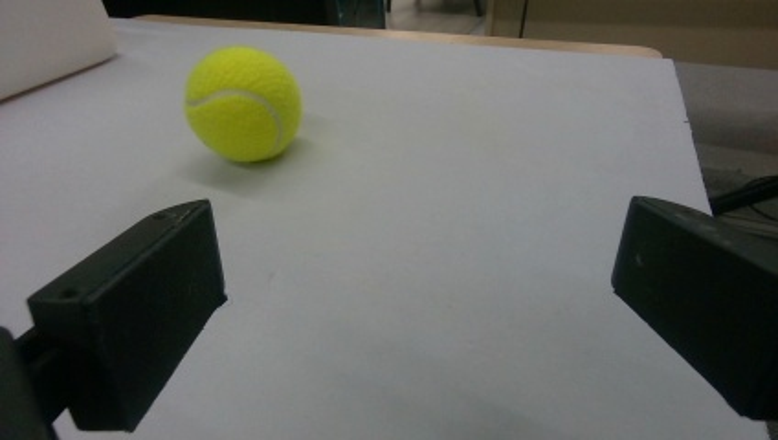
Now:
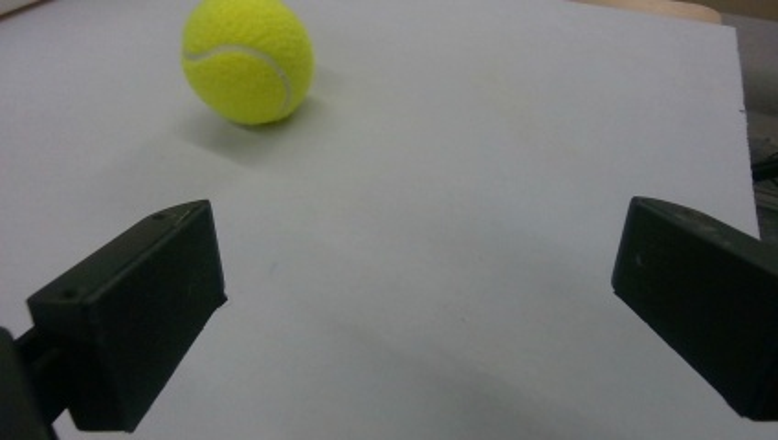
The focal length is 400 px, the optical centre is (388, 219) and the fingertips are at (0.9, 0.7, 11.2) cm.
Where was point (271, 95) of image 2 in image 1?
[264, 131]
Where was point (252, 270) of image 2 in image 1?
[251, 280]
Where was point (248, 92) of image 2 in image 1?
[244, 130]
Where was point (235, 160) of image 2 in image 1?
[233, 192]
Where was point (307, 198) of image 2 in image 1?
[301, 219]
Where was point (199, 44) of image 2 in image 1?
[200, 91]
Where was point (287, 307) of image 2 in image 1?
[285, 309]
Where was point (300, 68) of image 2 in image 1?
[289, 108]
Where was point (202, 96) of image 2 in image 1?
[202, 137]
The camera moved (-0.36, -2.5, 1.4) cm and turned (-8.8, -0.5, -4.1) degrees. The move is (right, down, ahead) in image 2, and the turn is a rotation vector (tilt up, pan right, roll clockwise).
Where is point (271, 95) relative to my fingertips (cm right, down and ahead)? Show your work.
Same point in image 1: (264, 131)
Lens distortion: small
Without the rotation = (264, 131) rotated by (8.8, 0.5, 4.1) degrees = (271, 55)
Shift in y = 55 − 95 = -40 px
Pixels from centre = 55 − 219 = -164 px
Depth = (focal length × move down − pixels from centre × move ahead) / shift = (400 × (-2.5) − (-164) × 1.4) / (-40) = (-1000 − (-229.6)) / (-40) = -770.4 / (-40) = 19.3 cm
Right of the camera = (x − centre x) × depth / focal length = (271 − 388) × 19.3 / 400 = -5.6 cm
Down from the camera = (y − centre y) × depth / focal length = (95 − 219) × 19.3 / 400 = -6.0 cm
Offset = (right, down, depth) − fingertips = (-5.6, -6.0, 19.3) − (0.9, 0.7, 11.2) = (-6.5, -6.7, 8.1) cm
Between the fingers? no
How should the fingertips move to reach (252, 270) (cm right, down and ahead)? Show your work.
Same point in image 1: (251, 280)
Lens distortion: small
Without the rotation = (251, 280) rotated by (8.8, 0.5, 4.1) degrees = (254, 208)
Shift in y = 208 − 270 = -62 px
Pixels from centre = 208 − 219 = -11 px
Depth = (focal length × move down − pixels from centre × move ahead) / shift = (400 × (-2.5) − (-11) × 1.4) / (-62) = (-1000 − (-15.4)) / (-62) = -984.6 / (-62) = 15.9 cm
Right of the camera = (x − centre x) × depth / focal length = (252 − 388) × 15.9 / 400 = -5.4 cm
Down from the camera = (y − centre y) × depth / focal length = (270 − 219) × 15.9 / 400 = 2.0 cm
Offset = (right, down, depth) − fingertips = (-5.4, 2.0, 15.9) − (0.9, 0.7, 11.2) = (-6.3, 1.3, 4.7) cm
Between the fingers? no
